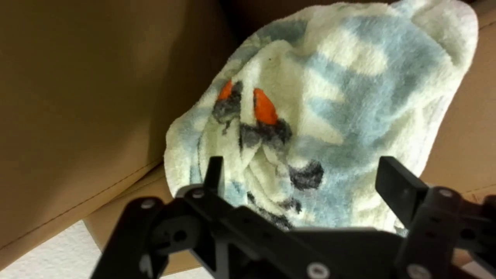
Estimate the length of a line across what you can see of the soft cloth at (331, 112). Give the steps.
Physical size: about 16.3 cm
Edges: (193, 105), (443, 118)
Apparent size = sqrt((443 - 193)^2 + (118 - 105)^2) = 250 px
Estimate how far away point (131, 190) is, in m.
0.266
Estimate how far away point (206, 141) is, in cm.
21.6
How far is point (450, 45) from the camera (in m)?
0.148
